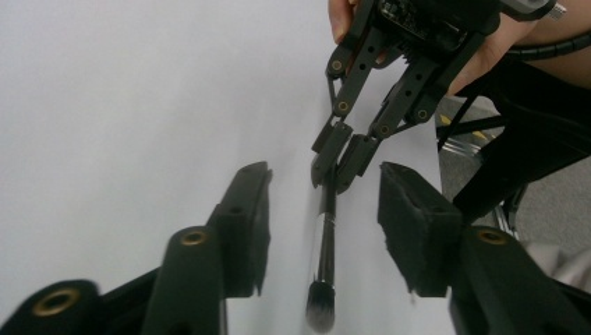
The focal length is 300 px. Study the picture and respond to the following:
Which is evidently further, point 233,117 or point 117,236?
point 233,117

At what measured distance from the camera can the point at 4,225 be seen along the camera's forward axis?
0.166 meters

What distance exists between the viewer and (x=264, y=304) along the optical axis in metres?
0.182

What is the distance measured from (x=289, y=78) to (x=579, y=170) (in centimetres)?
184.7

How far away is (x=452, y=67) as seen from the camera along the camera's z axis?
0.157 metres

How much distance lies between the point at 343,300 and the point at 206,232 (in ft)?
0.509

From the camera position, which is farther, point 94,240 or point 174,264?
point 94,240

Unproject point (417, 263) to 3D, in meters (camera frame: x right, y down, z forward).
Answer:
(0.031, 0.024, 0.077)

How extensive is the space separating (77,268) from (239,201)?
143 millimetres

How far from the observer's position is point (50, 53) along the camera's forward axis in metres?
0.236

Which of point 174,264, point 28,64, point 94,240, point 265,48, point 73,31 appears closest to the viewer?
point 174,264

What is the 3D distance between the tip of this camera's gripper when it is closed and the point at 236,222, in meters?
0.048

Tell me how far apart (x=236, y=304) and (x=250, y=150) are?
114mm

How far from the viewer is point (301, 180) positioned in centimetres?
24.0

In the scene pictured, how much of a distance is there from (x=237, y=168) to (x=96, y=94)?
12.1cm

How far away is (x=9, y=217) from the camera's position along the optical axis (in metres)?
0.168

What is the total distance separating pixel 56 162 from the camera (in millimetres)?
192

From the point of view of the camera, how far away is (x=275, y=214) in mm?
217

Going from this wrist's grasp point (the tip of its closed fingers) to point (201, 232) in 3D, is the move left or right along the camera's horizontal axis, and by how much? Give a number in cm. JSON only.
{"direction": "left", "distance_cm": 3.2}

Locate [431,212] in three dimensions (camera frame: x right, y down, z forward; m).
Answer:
(0.032, 0.011, 0.072)

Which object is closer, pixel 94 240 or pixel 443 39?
pixel 443 39

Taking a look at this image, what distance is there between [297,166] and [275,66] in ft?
0.391

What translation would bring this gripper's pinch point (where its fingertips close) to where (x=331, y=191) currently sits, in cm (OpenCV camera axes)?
(1.0, 0.6, 5.7)

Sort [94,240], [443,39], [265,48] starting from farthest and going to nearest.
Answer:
[265,48] → [94,240] → [443,39]

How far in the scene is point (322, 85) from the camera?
309 mm

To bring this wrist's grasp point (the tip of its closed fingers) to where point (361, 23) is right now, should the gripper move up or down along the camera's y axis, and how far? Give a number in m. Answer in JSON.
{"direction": "up", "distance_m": 0.082}

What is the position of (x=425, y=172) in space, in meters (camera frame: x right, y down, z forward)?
(0.123, 0.005, 0.286)
